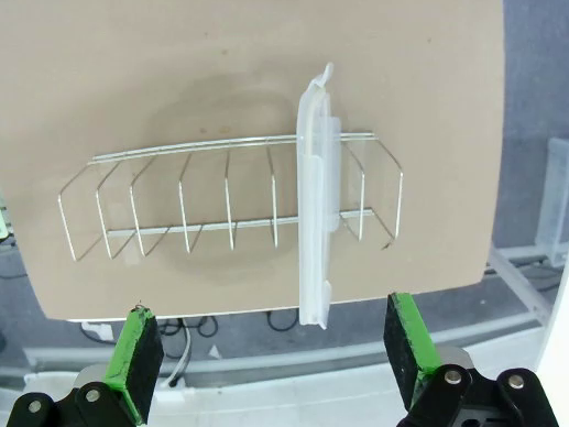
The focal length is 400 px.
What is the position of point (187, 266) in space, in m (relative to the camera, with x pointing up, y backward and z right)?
(-0.062, -0.452, -0.112)

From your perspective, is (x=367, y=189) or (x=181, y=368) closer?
(x=367, y=189)

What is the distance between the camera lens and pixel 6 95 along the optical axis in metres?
0.362

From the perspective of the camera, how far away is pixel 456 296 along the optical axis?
1602 millimetres

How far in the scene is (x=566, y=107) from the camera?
50.03 inches

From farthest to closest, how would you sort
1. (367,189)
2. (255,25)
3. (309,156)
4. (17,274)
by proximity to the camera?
(17,274) → (367,189) → (255,25) → (309,156)

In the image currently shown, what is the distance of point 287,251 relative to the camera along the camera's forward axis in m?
0.450

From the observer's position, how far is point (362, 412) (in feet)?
4.713

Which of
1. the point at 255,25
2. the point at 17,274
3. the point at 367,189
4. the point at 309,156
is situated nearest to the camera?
the point at 309,156

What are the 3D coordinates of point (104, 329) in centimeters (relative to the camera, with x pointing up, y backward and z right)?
(-50.1, -156.9, -78.7)

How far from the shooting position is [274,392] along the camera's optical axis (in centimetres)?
157.6

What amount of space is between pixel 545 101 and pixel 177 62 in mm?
1450

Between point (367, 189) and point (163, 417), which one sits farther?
point (163, 417)

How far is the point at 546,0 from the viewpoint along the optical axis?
43.74 inches

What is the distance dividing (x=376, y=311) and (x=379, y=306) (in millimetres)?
29

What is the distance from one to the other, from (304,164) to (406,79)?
20.3cm

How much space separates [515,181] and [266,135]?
1349 mm

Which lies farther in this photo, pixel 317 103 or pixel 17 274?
pixel 17 274

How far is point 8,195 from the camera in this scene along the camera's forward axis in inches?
15.93

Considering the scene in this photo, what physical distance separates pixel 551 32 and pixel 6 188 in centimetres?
167.8

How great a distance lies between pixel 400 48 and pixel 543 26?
1265mm

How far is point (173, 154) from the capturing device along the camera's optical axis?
405mm

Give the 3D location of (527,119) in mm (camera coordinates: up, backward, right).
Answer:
(362, -1292, 919)
